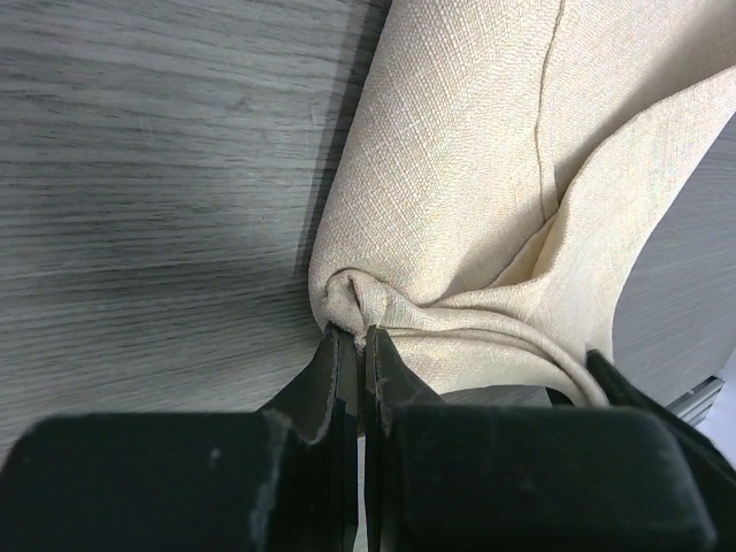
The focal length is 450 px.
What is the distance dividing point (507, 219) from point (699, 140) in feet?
0.395

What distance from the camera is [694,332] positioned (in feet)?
1.541

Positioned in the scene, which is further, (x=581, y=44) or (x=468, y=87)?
(x=581, y=44)

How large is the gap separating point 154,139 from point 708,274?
479 millimetres

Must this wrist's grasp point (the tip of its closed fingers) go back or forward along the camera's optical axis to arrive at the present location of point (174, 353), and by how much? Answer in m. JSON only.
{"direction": "back", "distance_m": 0.024}

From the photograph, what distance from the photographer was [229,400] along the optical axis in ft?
0.472

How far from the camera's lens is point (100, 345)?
0.112 meters

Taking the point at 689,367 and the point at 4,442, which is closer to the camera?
the point at 4,442

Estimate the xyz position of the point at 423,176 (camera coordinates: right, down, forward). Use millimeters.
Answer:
(17, -32, 143)

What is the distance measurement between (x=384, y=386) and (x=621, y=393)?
18.4 centimetres

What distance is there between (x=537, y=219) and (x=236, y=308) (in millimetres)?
132

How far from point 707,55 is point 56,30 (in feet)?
0.878

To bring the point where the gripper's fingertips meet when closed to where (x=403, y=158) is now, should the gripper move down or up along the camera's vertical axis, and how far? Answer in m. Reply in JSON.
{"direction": "up", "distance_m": 0.055}

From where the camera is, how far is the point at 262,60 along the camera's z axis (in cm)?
10.8

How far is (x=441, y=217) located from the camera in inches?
6.03

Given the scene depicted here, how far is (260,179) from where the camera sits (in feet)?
0.393

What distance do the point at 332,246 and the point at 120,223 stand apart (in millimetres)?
56

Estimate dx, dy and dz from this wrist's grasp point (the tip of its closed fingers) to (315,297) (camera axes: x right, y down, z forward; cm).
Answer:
(-1.3, -1.2, -1.1)

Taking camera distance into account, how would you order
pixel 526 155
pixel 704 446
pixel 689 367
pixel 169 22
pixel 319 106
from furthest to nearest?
pixel 689 367, pixel 704 446, pixel 526 155, pixel 319 106, pixel 169 22

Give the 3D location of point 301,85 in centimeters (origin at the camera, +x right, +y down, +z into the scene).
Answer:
(-1.7, -5.0, 11.6)

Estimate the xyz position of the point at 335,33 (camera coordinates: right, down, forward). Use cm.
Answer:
(-0.9, -6.3, 11.5)

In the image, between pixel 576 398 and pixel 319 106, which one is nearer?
pixel 319 106

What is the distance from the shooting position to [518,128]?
0.541 feet

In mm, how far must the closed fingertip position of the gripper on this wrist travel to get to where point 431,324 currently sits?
28

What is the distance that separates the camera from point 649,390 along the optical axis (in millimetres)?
456

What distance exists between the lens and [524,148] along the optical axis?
17.2 cm

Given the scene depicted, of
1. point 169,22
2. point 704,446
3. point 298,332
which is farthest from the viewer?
point 704,446
